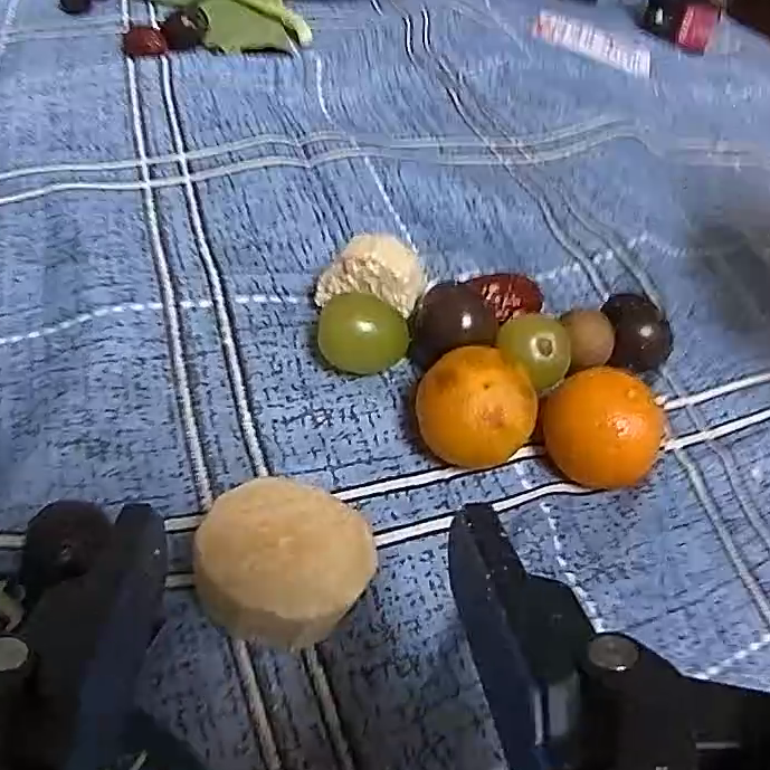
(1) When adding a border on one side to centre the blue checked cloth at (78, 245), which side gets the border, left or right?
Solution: Left.
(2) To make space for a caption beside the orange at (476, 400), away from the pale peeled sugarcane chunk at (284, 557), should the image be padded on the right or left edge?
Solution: Right.
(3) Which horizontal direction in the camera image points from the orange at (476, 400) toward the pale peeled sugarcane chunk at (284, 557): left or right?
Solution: Left.
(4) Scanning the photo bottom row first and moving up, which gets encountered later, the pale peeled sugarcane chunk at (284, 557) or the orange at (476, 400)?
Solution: The orange.
